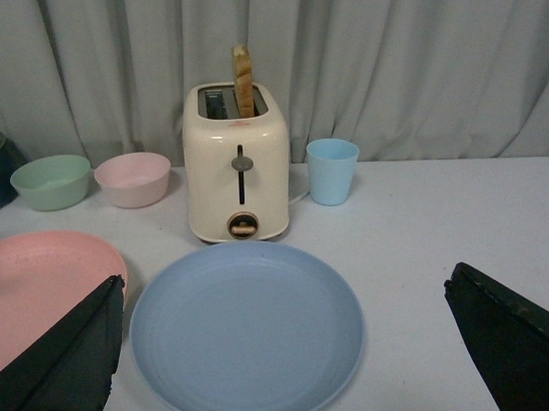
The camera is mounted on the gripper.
<question>Can you estimate how wide the whole blue cup actually is? Tell me briefly.</question>
<answer>Just about 65 mm.</answer>
<question>How long is the whole blue cup from one end to the other? Tell me briefly.</question>
<answer>Estimated 103 mm.</answer>
<question>In this image, which is closer: the toaster or the whole blue cup? Tell me briefly.</question>
<answer>It looks like the toaster is nearer.</answer>
